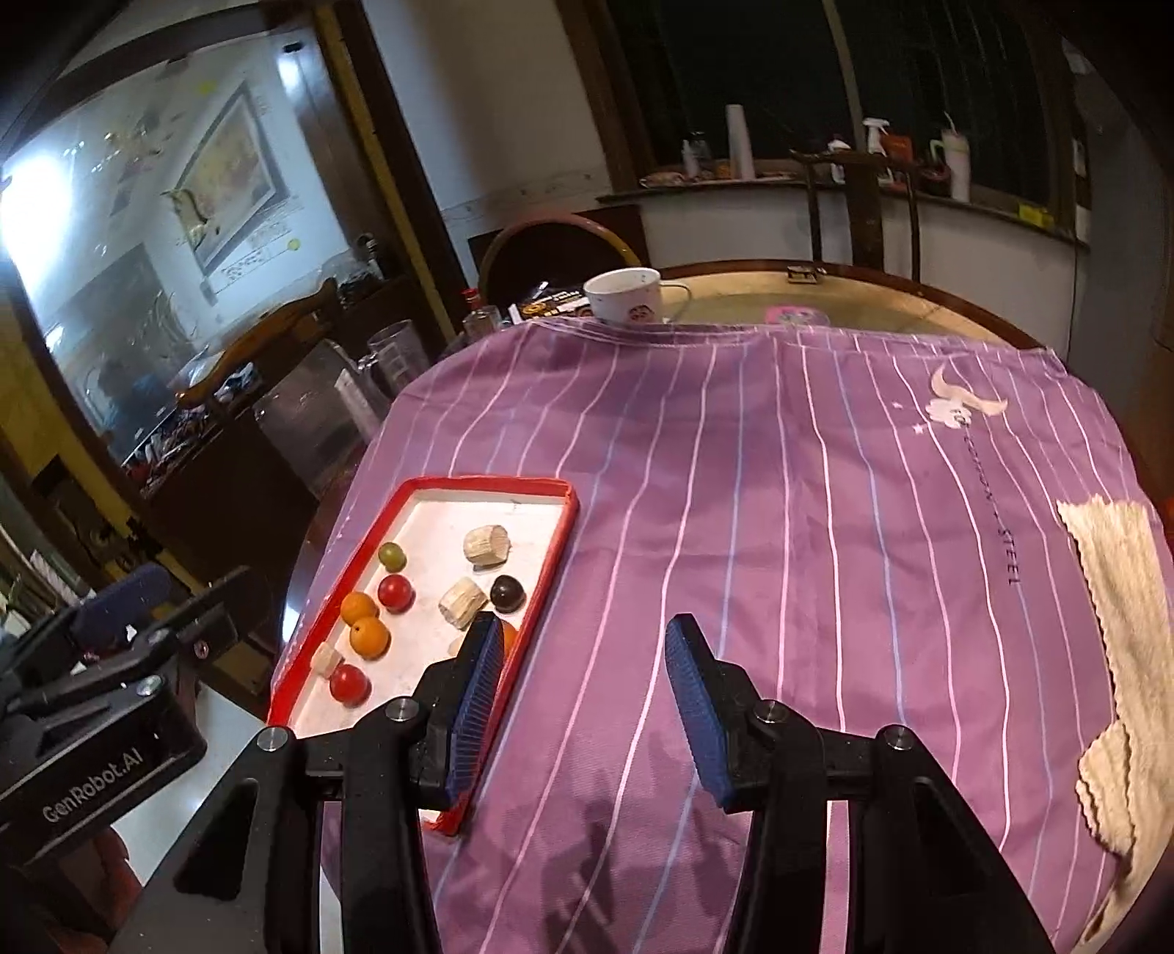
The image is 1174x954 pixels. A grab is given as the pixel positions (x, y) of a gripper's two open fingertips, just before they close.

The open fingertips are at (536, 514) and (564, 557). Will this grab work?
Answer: No

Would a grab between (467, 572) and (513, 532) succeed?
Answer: Yes

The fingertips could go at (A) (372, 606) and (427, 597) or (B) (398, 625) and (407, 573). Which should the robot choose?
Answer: B

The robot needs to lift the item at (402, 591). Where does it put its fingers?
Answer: [[395, 626], [406, 572]]

